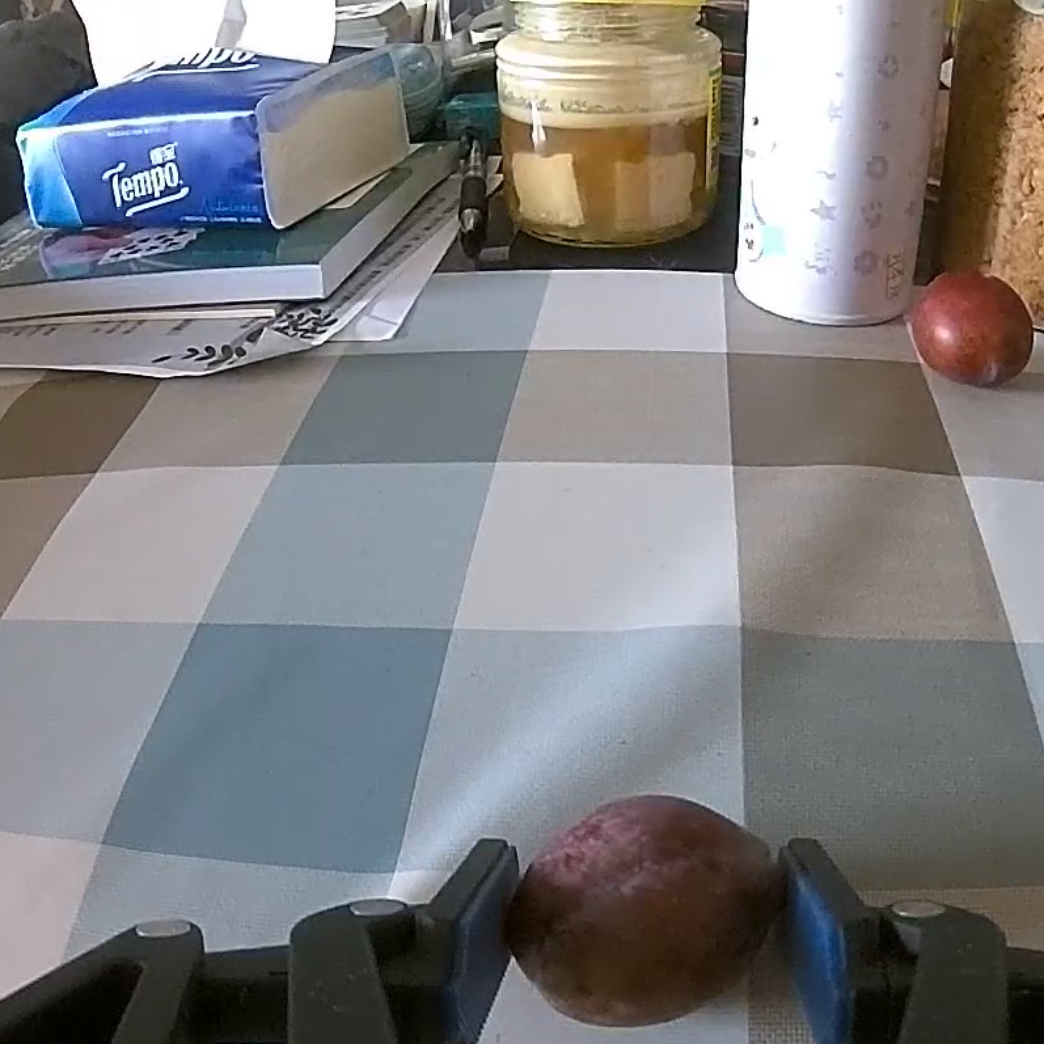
Suppose someone insists the dark purple fruit at pixel [641, 912] is not closer to the camera than the lilac flask at pixel [840, 58]. Are they wrong or right?
Options: wrong | right
-> wrong
If a flashlight at the lilac flask at pixel [840, 58] were aimed straight at the yellow-lidded jar at pixel [608, 126], which way across the photo would its beam point, left or right?
Options: left | right
-> left
For a vector drawn from the lilac flask at pixel [840, 58] to the yellow-lidded jar at pixel [608, 126] in image coordinates, does its horizontal component point left or right?
Options: left | right
-> left
